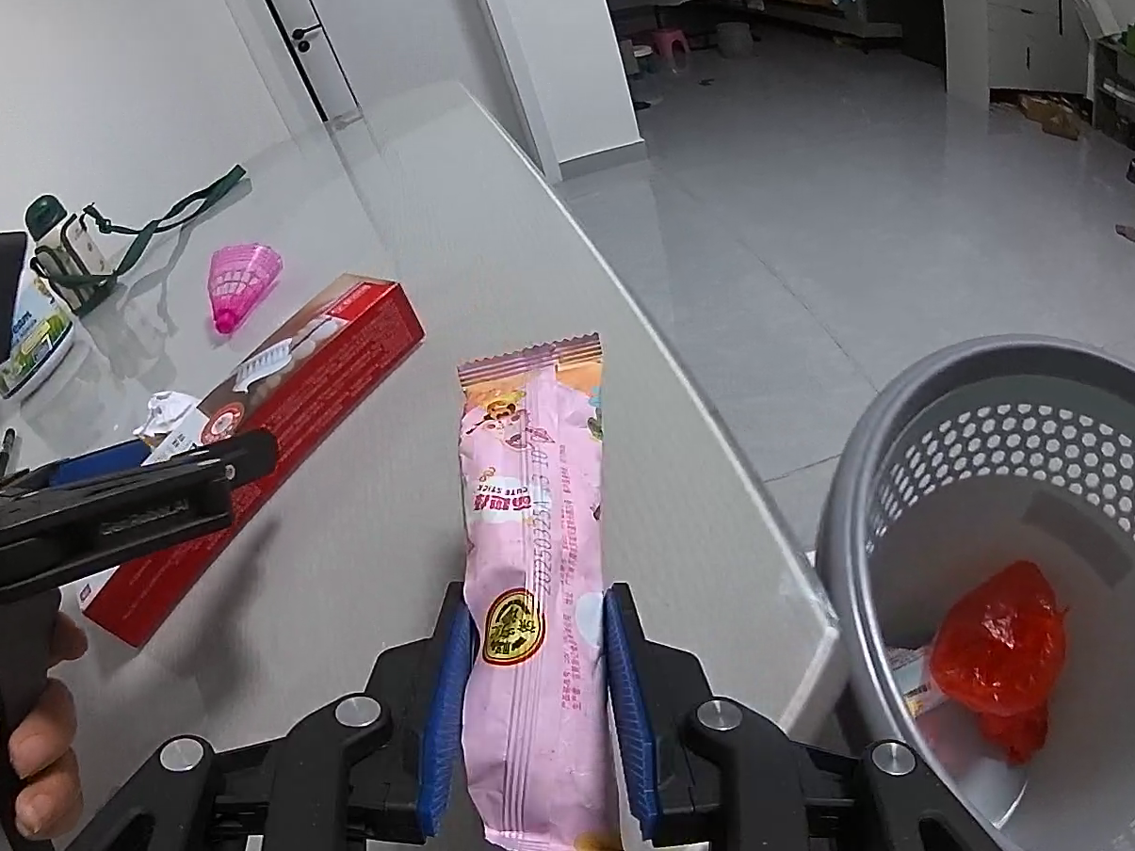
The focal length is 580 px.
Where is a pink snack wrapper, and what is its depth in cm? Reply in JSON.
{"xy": [533, 543], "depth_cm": 11.6}
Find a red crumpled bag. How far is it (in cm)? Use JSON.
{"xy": [1000, 647], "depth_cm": 26.1}
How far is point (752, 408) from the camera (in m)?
1.16
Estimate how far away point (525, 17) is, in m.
1.66
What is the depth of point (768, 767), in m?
0.07
